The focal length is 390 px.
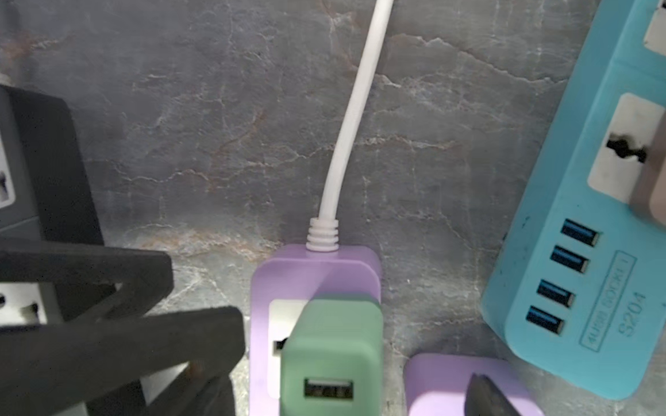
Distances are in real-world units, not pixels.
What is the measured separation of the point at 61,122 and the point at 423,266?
176 millimetres

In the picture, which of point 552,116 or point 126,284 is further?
point 552,116

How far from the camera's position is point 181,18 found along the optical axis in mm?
179

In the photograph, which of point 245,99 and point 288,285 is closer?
point 288,285

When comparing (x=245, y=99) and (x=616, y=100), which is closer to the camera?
(x=616, y=100)

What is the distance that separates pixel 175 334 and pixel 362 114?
10.5 cm

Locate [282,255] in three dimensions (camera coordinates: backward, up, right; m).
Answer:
(-0.153, -0.017, -0.019)

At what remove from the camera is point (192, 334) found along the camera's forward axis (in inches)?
3.97

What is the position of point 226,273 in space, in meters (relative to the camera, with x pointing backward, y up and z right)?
(-0.182, -0.027, -0.048)

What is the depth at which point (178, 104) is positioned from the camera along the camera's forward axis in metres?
0.181

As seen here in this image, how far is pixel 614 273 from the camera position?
5.23 inches

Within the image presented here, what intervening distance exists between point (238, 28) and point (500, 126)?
12.5 centimetres

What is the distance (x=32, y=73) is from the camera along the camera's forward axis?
0.190m

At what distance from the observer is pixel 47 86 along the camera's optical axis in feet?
0.620

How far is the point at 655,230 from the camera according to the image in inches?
5.11

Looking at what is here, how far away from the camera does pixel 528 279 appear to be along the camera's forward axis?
137 mm

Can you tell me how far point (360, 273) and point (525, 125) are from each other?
93mm
